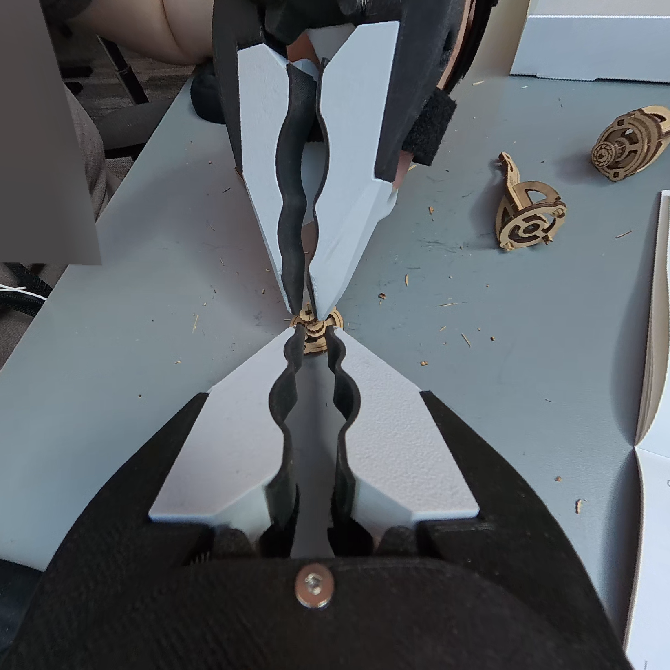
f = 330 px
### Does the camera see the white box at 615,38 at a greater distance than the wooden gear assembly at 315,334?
Yes.

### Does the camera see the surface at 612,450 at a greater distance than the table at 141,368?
No.

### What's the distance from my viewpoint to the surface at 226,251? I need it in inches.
~8.6 inches.

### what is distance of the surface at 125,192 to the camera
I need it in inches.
~10.2 inches.

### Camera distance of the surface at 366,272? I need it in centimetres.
~19.6 centimetres.

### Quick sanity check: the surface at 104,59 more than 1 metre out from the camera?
Yes.

